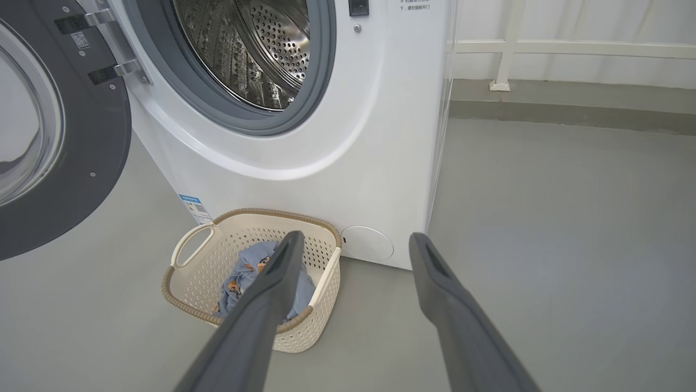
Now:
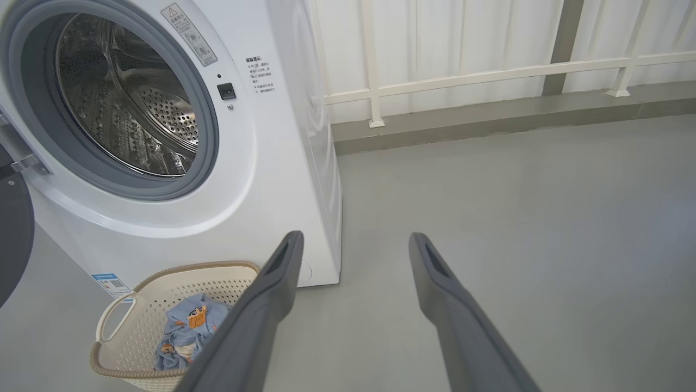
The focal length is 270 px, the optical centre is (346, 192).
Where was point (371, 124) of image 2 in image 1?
[492, 86]
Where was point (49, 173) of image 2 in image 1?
[149, 83]
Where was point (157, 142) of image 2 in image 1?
[259, 69]
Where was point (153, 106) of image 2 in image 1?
[261, 27]
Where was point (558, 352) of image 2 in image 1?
out of view
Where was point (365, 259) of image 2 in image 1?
[457, 251]
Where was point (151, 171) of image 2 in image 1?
[248, 99]
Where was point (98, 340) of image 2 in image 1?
[172, 264]
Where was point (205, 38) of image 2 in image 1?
out of view
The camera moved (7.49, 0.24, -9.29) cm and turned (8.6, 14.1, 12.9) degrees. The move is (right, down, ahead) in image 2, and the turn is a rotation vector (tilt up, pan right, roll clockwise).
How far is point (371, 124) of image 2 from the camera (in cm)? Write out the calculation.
In image 1: (492, 86)
Lens distortion: small
Without the rotation = (492, 86) rotated by (-8.6, -14.1, -12.9) degrees = (392, 118)
Parallax in x = 392 - 371 = 21 px
Pixels from centre = 392 - 346 = 46 px
Depth = (focal length × move right - pixels from centre × move ahead) / parallax = (270 × 7.49 - 46 × (-9.29)) / 21 = (2022.3 - (-427.34)) / 21 = 2449.64 / 21 = 116.6 cm
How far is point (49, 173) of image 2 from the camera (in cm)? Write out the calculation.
In image 1: (149, 83)
Lens distortion: too large to triangulate
Depth by eye ≈ 45.6 cm
